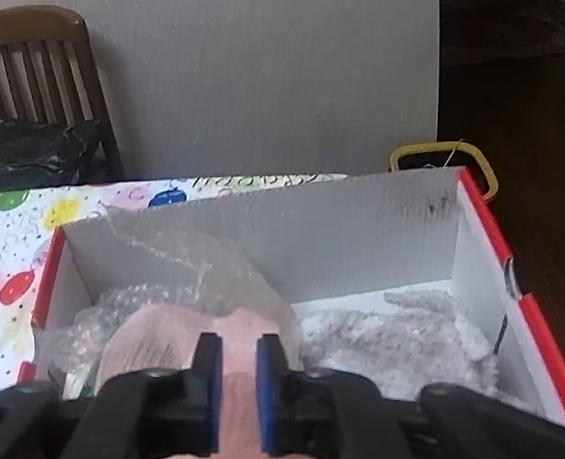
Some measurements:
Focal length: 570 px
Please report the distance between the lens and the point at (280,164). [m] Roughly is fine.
1.4 metres.
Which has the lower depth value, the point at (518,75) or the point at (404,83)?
The point at (404,83).
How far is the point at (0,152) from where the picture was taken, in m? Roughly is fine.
1.1 metres.
